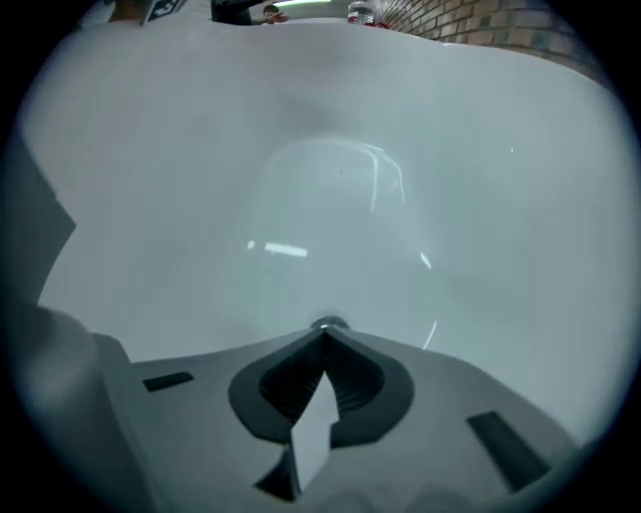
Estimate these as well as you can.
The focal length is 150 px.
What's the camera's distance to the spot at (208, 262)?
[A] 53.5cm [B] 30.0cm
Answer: [B] 30.0cm
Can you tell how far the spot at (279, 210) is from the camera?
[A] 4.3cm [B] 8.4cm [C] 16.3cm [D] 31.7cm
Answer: [D] 31.7cm
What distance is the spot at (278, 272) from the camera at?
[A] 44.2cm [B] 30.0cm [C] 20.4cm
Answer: [B] 30.0cm
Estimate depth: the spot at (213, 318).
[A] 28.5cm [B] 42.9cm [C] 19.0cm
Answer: [A] 28.5cm
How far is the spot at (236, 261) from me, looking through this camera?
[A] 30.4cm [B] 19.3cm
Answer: [A] 30.4cm
